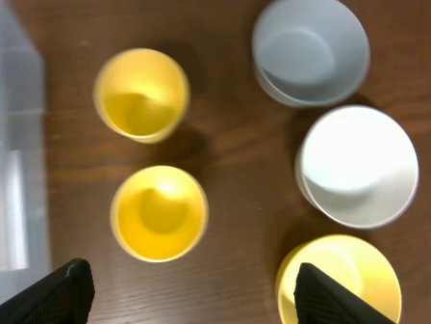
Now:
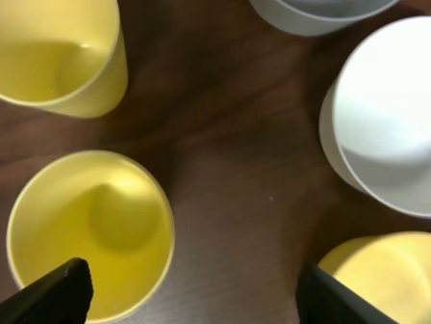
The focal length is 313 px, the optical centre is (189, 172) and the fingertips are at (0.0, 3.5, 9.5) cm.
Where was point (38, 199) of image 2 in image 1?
[128, 193]
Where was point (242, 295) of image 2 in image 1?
[234, 271]
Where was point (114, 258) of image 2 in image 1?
[155, 237]
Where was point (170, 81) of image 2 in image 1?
[204, 125]
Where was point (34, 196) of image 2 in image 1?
[127, 191]
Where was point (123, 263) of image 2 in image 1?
[161, 240]
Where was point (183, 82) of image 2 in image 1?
[212, 127]
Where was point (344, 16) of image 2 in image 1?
[314, 98]
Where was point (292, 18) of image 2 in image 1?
[281, 97]
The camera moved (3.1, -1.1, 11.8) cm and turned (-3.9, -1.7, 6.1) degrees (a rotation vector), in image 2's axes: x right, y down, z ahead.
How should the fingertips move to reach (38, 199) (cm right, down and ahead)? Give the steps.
Same point in image 1: (128, 193)
Lens distortion: small
Without the rotation = (128, 193) rotated by (3.9, 1.7, -6.1) degrees = (139, 177)
Parallax in x = 139 - 38 = 101 px
Pixels from centre = 139 - 189 = -50 px
Depth = (focal length * move right - pixels from centre * move ahead) / parallax = (313 * 3.1 - (-50) * 11.8) / 101 = (970.3 - (-590)) / 101 = 1560.3 / 101 = 15.4 cm
Right of the camera = (x - centre x) * depth / focal length = (38 - 189) * 15.4 / 313 = -7.4 cm
Down from the camera = (y - centre y) * depth / focal length = (199 - 172) * 15.4 / 313 = 1.3 cm
From the fingertips = (right, down, depth) - fingertips = (-7.4, 1.3, 15.4) - (0.0, 3.5, 9.5) = (-7.4, -2.2, 5.9) cm
Is that point where the fingertips would close? no
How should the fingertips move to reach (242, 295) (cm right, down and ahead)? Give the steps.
Same point in image 1: (234, 271)
Lens distortion: small
Without the rotation = (234, 271) rotated by (3.9, 1.7, -6.1) degrees = (252, 243)
Parallax in y = 243 - 295 = -52 px
Pixels from centre = 243 - 172 = 71 px
Depth = (focal length * move down - pixels from centre * move ahead) / parallax = (313 * (-1.1) - 71 * 11.8) / (-52) = (-344.3 - 837.8) / (-52) = -1182.1 / (-52) = 22.7 cm
Right of the camera = (x - centre x) * depth / focal length = (242 - 189) * 22.7 / 313 = 3.8 cm
Down from the camera = (y - centre y) * depth / focal length = (295 - 172) * 22.7 / 313 = 8.9 cm
From the fingertips = (right, down, depth) - fingertips = (3.8, 8.9, 22.7) - (0.0, 3.5, 9.5) = (3.8, 5.4, 13.2) cm
Is that point where the fingertips would close? no
